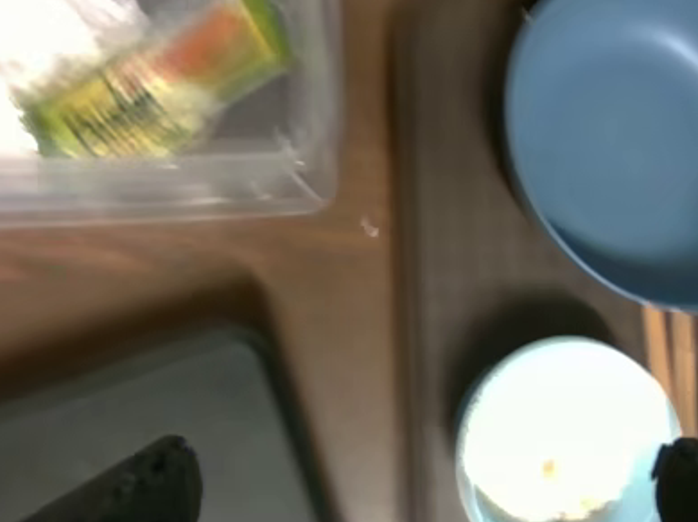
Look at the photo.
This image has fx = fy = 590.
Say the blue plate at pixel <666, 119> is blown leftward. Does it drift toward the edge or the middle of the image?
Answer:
The middle
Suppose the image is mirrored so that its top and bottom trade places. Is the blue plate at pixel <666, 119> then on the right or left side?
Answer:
Right
